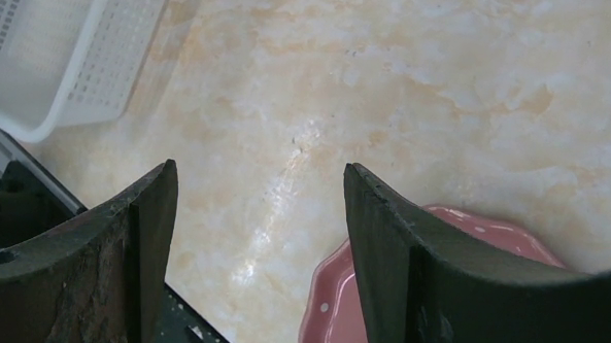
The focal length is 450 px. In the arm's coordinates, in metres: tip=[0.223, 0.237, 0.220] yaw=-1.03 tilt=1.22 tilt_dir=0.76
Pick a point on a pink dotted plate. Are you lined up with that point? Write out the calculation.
Pink dotted plate: at (331, 331)
Going straight down, the gripper lands at: (411, 209)
Gap right in the image ~ -0.063 m
Gap up in the image ~ -0.086 m
Image right, in the arm's axes = (cos(yaw), sin(yaw)) = (cos(-1.03), sin(-1.03)) = (0.515, -0.857)
Image up, in the arm's axes = (-sin(yaw), cos(yaw)) = (0.857, 0.515)
Move = gap right * image right + gap up * image up = -0.063 * (0.515, -0.857) + (-0.086) * (0.857, 0.515) = (-0.106, 0.010) m
New position = tip + move = (0.223, 0.237) + (-0.106, 0.010) = (0.117, 0.247) m
Distance to move = sqrt((-0.106)**2 + 0.010**2) = 0.106 m
Lined up (within 0.02 m)? 0.106 >= 0.02, so no
